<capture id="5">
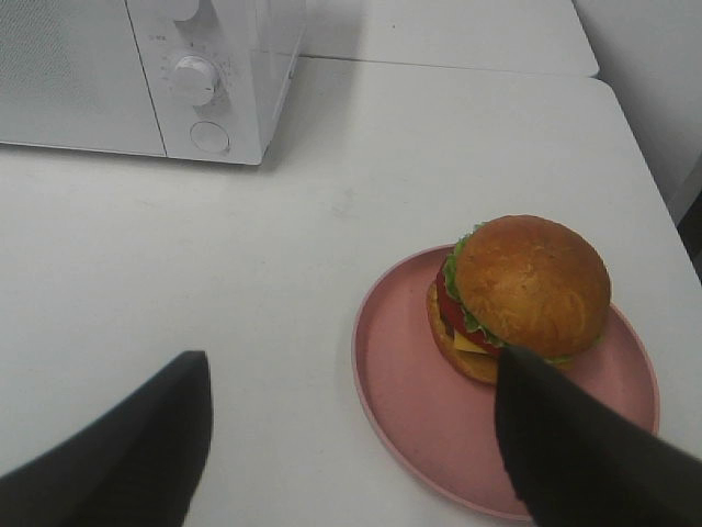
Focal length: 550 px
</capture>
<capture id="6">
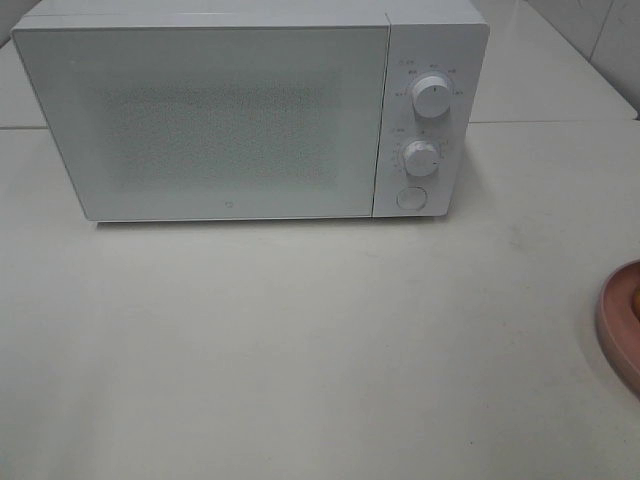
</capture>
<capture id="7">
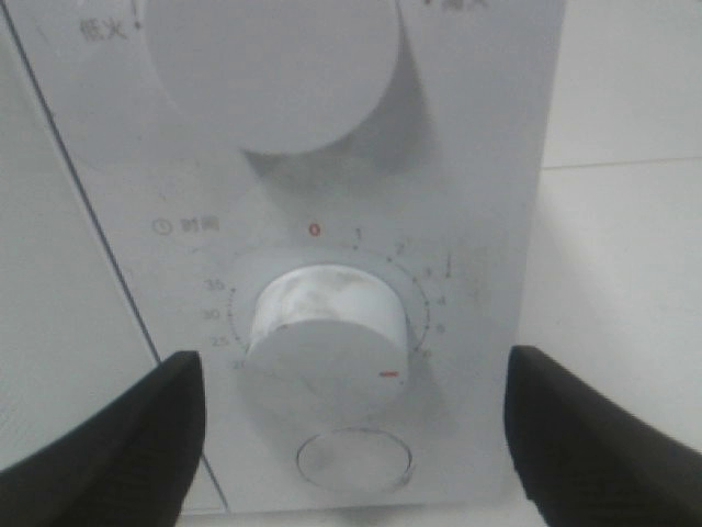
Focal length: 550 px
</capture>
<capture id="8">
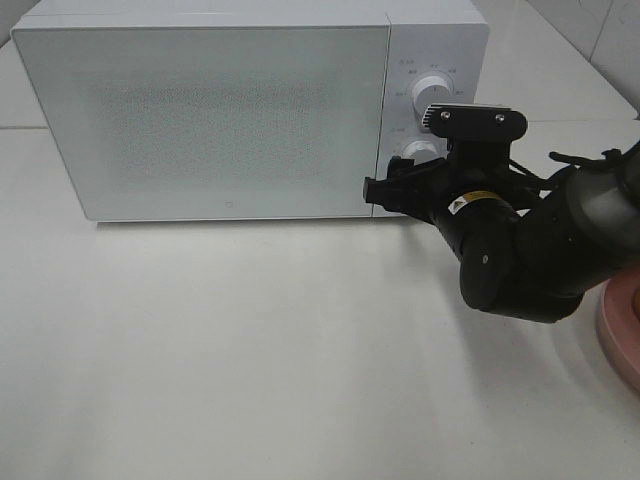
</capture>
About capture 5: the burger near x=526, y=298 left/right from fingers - right: 10.9 cm
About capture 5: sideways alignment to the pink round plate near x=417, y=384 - right: 5.0 cm
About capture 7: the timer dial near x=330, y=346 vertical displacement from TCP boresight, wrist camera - up: 1.1 cm
